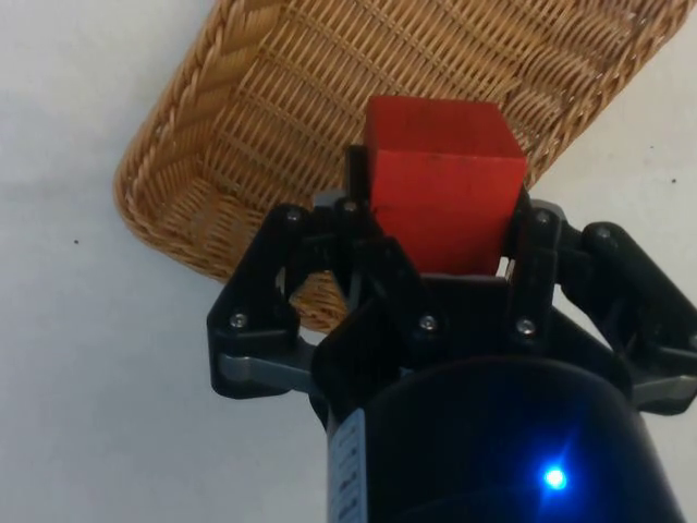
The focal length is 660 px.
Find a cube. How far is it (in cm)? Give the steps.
Position in the image: (441, 180)
Endpoints: (368, 182), (519, 191)
Size in the image = √((519 - 368)² + (191 - 182)²) = 151 px
Real size ≈ 4.4 cm
Distance from the camera = focal length × real size / size in the image = 660 × 4.4 / 151 = 19.2 cm
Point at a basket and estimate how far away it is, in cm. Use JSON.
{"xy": [251, 132], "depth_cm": 38.8}
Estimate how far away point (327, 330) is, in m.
0.400
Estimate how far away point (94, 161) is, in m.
0.407
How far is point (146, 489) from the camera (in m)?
0.540
